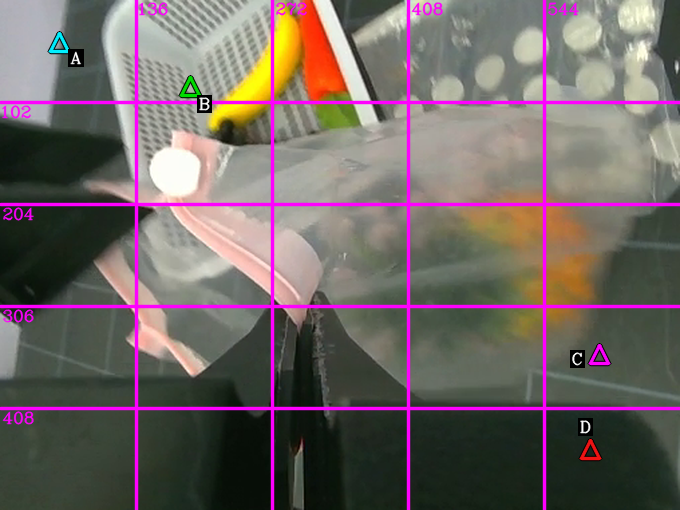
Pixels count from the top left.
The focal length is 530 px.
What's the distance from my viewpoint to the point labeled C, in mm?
417

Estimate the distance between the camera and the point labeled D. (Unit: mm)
33

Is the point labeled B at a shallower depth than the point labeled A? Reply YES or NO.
YES

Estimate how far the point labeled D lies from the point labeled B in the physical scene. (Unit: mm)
667

